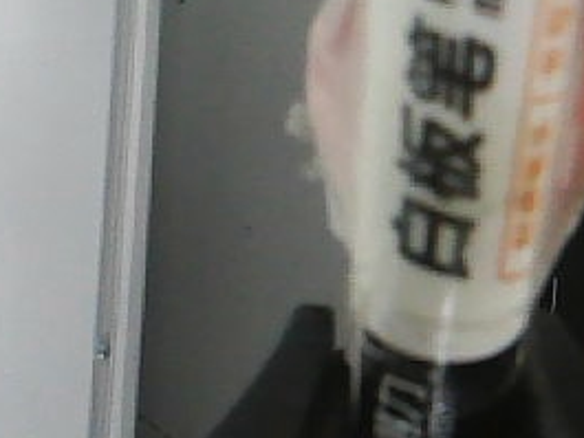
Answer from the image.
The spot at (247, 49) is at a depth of 103 centimeters.
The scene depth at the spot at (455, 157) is 8 centimeters.
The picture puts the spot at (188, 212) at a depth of 104 centimeters.
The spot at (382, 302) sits 9 centimeters from the camera.
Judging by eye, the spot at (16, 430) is 34 centimeters from the camera.
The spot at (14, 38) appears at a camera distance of 33 centimeters.
